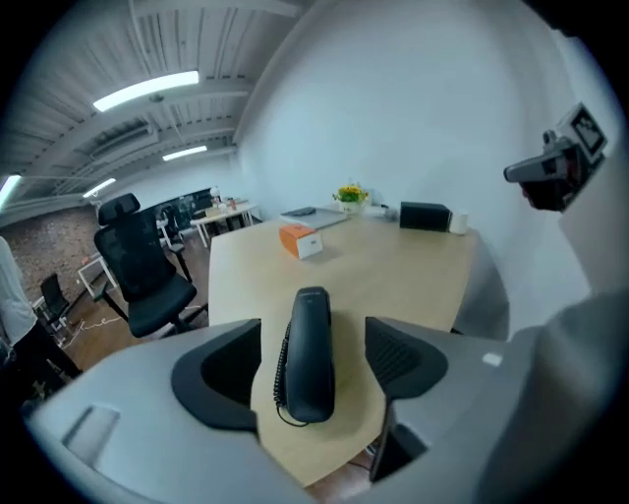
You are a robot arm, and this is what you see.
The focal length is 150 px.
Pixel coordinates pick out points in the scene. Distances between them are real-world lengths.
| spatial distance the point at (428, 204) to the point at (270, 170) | 2.33 m |
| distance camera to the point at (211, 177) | 4.05 m |
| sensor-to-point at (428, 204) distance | 0.56 m |
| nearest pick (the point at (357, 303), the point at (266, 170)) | the point at (357, 303) |
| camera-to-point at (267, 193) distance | 2.63 m |
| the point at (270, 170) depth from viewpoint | 2.21 m |
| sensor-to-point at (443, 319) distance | 0.20 m |
